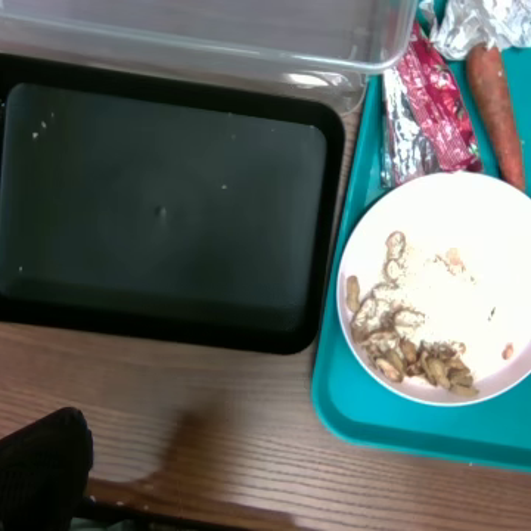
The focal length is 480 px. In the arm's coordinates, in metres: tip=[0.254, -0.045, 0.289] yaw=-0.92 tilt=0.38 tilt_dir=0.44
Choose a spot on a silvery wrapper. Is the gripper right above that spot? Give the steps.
Silvery wrapper: at (490, 22)
Spot straight below the gripper: (289, 278)
Offset right in the picture ≈ 0.146 m
Offset up in the picture ≈ 0.192 m
Picture right, in the arm's axes = (cos(yaw), sin(yaw)) = (cos(-0.92), sin(-0.92)) = (0.606, -0.796)
Picture up, in the arm's axes = (-sin(yaw), cos(yaw)) = (0.796, 0.606)
Move = offset right × picture right + offset up × picture up = 0.146 × (0.606, -0.796) + 0.192 × (0.796, 0.606) = (0.241, 0.000) m
Goal = tip + move = (0.254, -0.045) + (0.241, 0.000) = (0.495, -0.045) m
Distance to move = √(0.241² + 0.000²) = 0.241 m
Lined up (within 0.02 m)? 0.241 ≥ 0.02, so no
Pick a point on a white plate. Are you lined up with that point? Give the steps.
White plate: at (460, 211)
Spot straight below the gripper: (289, 278)
Offset right in the picture ≈ 0.137 m
Offset up in the picture ≈ 0.056 m
Picture right, in the arm's axes = (cos(yaw), sin(yaw)) = (cos(-0.92), sin(-0.92)) = (0.606, -0.796)
Picture up, in the arm's axes = (-sin(yaw), cos(yaw)) = (0.796, 0.606)
Move = offset right × picture right + offset up × picture up = 0.137 × (0.606, -0.796) + 0.056 × (0.796, 0.606) = (0.128, -0.075) m
Goal = tip + move = (0.254, -0.045) + (0.128, -0.075) = (0.382, -0.120) m
Distance to move = √(0.128² + (-0.075)²) = 0.148 m
Lined up (within 0.02 m)? 0.148 ≥ 0.02, so no
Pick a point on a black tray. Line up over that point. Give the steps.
Black tray: at (146, 185)
Spot straight below the gripper: (289, 278)
Offset right in the picture ≈ -0.112 m
Offset up in the picture ≈ 0.074 m
Picture right, in the arm's axes = (cos(yaw), sin(yaw)) = (cos(-0.92), sin(-0.92)) = (0.606, -0.796)
Picture up, in the arm's axes = (-sin(yaw), cos(yaw)) = (0.796, 0.606)
Move = offset right × picture right + offset up × picture up = -0.112 × (0.606, -0.796) + 0.074 × (0.796, 0.606) = (-0.009, 0.134) m
Goal = tip + move = (0.254, -0.045) + (-0.009, 0.134) = (0.245, 0.089) m
Distance to move = √((-0.009)² + 0.134²) = 0.134 m
Lined up already (within 0.02 m)? 0.134 ≥ 0.02, so no
